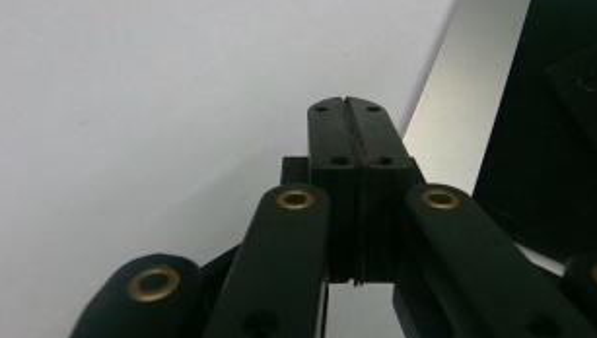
Q: distance from camera to point (411, 4), in metres?
A: Point (411, 4) lies at roughly 0.182 m from the camera.
Q: distance from camera to point (574, 111), in metres?
A: Point (574, 111) lies at roughly 0.160 m from the camera.
Q: distance from camera to point (314, 255), in metres?
A: Point (314, 255) lies at roughly 0.062 m from the camera.
Q: distance from camera to point (426, 313), in metres?
A: Point (426, 313) lies at roughly 0.072 m from the camera.
